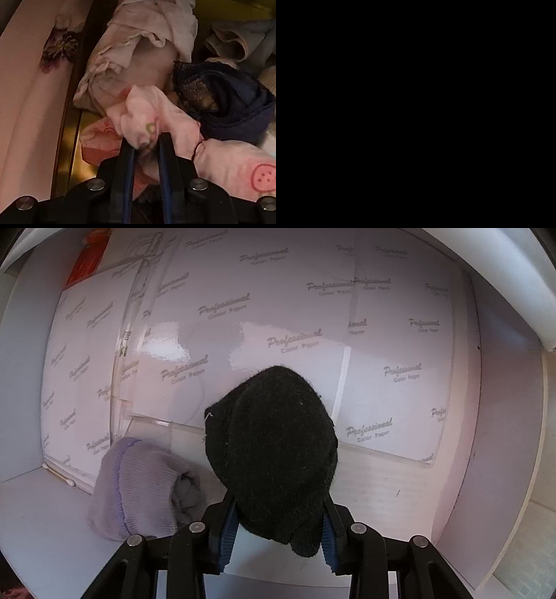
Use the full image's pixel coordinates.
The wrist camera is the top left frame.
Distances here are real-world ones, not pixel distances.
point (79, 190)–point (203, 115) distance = 9 cm
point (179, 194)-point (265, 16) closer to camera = point (179, 194)
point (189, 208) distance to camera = 7 cm
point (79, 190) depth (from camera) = 8 cm
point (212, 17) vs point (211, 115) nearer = point (211, 115)
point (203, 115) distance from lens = 14 cm
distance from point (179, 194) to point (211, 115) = 8 cm
